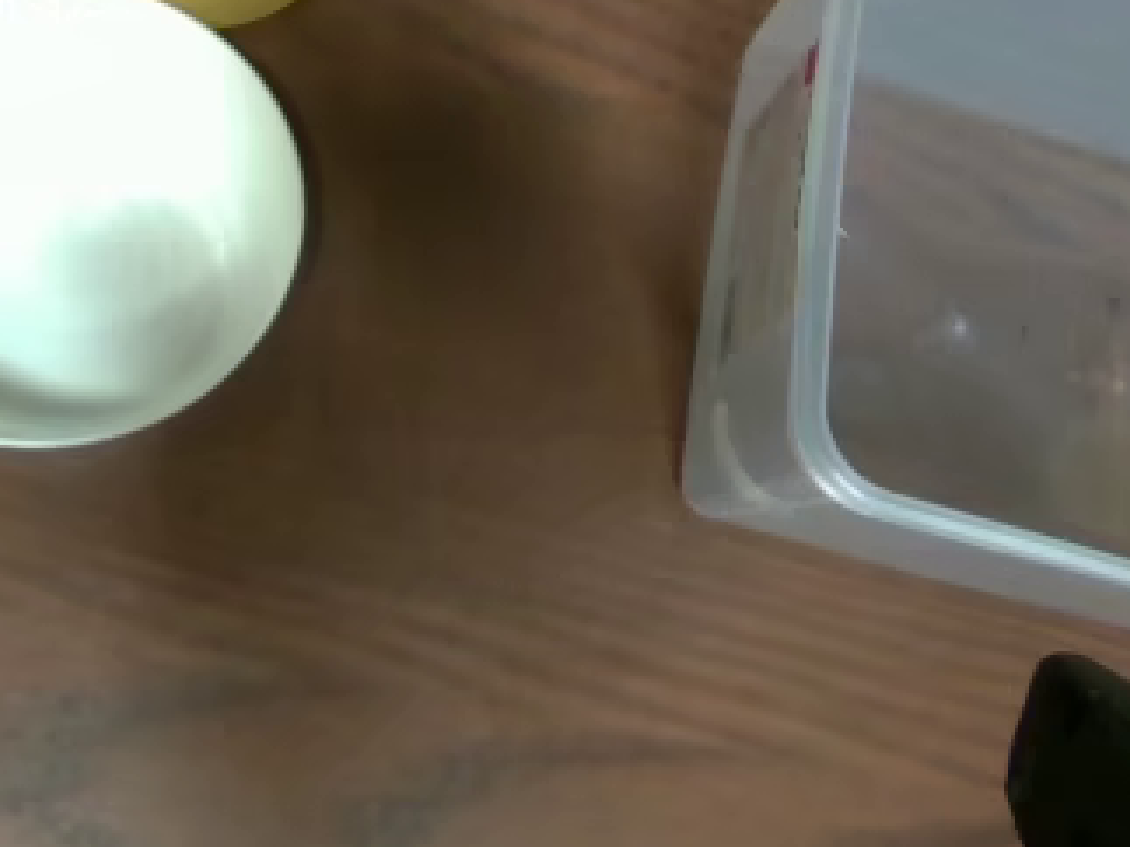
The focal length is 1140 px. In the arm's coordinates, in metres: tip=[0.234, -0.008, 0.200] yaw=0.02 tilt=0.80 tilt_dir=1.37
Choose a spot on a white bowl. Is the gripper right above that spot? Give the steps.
White bowl: at (40, 183)
Where the gripper would land: (268, 696)
Offset right in the image ≈ -0.071 m
Offset up in the image ≈ 0.132 m
Image right, in the arm's axes = (cos(yaw), sin(yaw)) = (cos(0.02), sin(0.02)) = (1.000, 0.020)
Image up, in the arm's axes = (-sin(yaw), cos(yaw)) = (-0.020, 1.000)
Move = offset right × image right + offset up × image up = -0.071 × (1.000, 0.020) + 0.132 × (-0.020, 1.000) = (-0.074, 0.131) m
Goal = tip + move = (0.234, -0.008) + (-0.074, 0.131) = (0.160, 0.123) m
Length of the move = √((-0.074)² + 0.131²) = 0.150 m
Lined up (within 0.02 m)? 0.150 ≥ 0.02, so no
